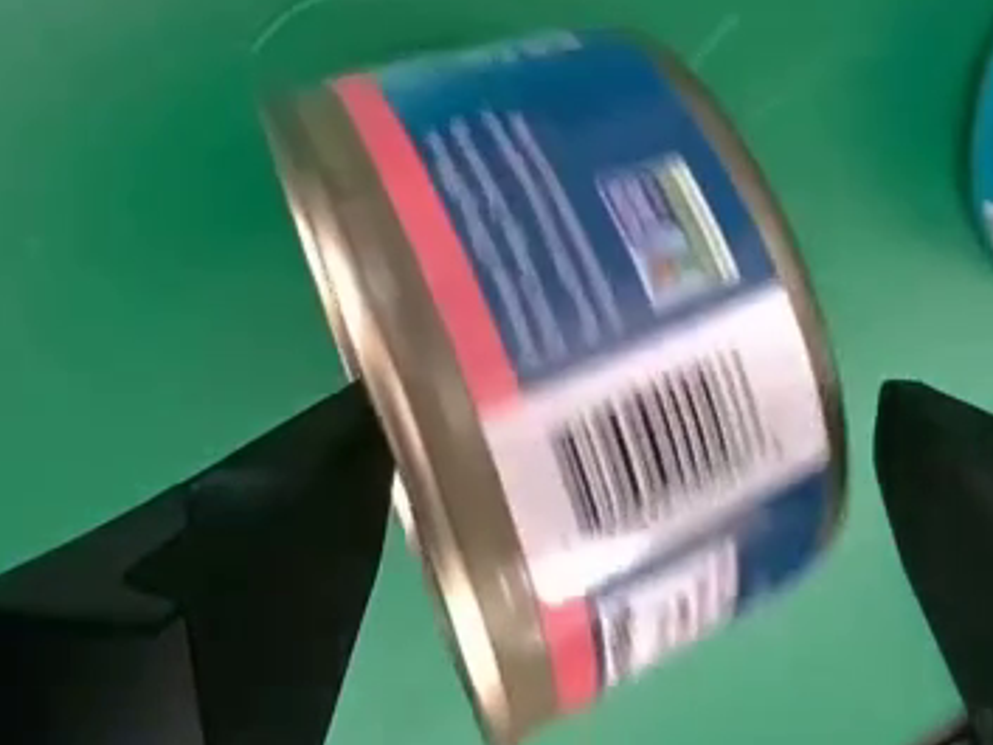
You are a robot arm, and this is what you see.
In the gripper frame, the vertical correction needed to align with the tin at <578, 327> is 2 cm up.
